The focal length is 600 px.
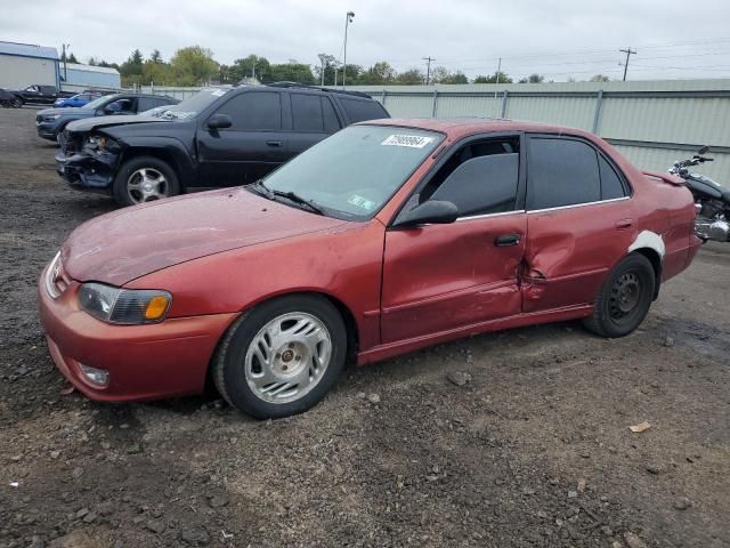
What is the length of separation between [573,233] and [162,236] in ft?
8.66

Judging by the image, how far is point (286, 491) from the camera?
2.59m

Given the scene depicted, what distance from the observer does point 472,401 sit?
347 cm

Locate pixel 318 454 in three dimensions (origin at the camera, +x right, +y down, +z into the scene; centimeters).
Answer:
(-22, 86, 285)

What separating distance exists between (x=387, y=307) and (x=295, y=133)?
17.5 ft

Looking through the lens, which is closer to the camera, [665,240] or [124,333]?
[124,333]

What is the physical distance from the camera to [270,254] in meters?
2.95

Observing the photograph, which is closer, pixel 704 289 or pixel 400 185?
pixel 400 185

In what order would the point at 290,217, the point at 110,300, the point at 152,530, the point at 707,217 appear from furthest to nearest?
1. the point at 707,217
2. the point at 290,217
3. the point at 110,300
4. the point at 152,530

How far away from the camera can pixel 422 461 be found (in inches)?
112

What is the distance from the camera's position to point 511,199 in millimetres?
3848

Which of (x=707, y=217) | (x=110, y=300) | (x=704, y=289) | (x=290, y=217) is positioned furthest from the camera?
(x=707, y=217)

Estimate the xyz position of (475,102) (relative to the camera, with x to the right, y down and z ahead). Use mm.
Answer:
(3086, -4812, 16906)

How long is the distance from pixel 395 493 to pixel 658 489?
1227mm

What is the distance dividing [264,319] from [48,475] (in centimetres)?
113

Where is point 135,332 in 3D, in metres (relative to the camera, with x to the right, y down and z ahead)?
(-1.03, 0.26, 2.69)

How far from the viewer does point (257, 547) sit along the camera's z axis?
7.43 feet

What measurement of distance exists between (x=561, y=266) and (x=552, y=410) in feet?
3.49

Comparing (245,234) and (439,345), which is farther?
(439,345)

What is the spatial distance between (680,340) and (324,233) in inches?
125

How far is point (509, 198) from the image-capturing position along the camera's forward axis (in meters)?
3.84

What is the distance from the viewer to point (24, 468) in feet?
8.52

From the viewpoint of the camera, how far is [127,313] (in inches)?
106
